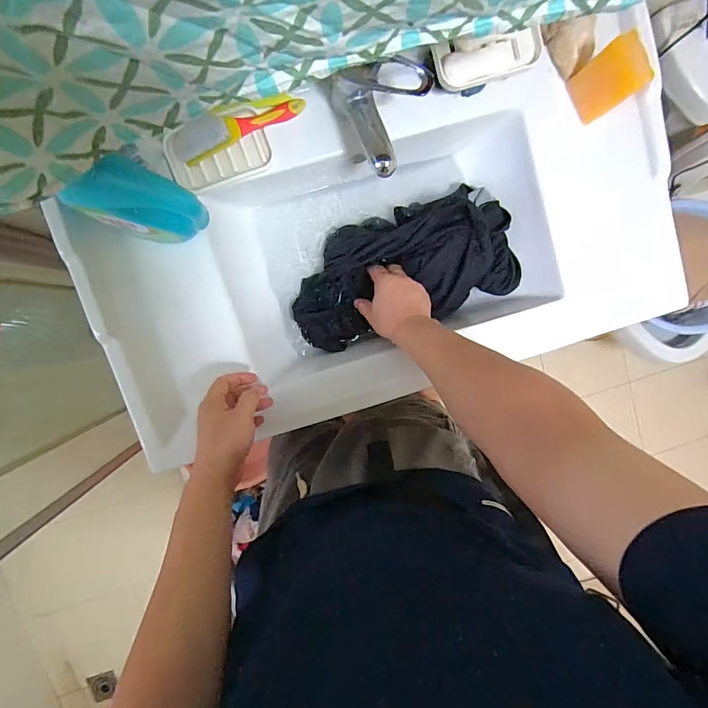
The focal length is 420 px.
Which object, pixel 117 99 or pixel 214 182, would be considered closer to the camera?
pixel 117 99

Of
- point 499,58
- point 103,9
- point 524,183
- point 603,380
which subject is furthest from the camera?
point 603,380

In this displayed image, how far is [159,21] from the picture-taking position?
216 millimetres

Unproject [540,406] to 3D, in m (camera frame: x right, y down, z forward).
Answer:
(0.153, 0.043, 0.345)

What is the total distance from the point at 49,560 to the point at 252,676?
4.970ft

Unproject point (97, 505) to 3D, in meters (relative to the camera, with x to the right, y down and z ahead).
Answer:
(-0.912, 0.540, 1.495)

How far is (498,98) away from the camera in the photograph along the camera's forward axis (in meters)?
0.592

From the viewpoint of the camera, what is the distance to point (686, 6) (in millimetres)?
683

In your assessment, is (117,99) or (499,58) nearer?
(117,99)

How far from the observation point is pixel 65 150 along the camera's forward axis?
0.279 metres

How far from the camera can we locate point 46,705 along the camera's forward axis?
1.416 meters

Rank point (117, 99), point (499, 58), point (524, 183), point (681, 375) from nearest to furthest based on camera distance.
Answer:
point (117, 99) < point (499, 58) < point (524, 183) < point (681, 375)

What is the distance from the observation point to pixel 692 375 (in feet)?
5.342

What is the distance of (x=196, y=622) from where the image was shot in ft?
1.235

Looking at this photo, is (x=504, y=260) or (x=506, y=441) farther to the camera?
(x=504, y=260)

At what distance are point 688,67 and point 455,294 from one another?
1.886 ft

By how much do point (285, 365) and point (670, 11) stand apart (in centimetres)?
85.2

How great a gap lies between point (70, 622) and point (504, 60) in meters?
1.991

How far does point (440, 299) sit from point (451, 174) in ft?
0.728

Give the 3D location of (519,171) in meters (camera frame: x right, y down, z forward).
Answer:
(0.245, -0.269, 0.623)

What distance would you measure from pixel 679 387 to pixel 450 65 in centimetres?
172.0

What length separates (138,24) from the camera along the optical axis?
21.2cm

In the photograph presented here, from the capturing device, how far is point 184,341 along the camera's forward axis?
23.37 inches
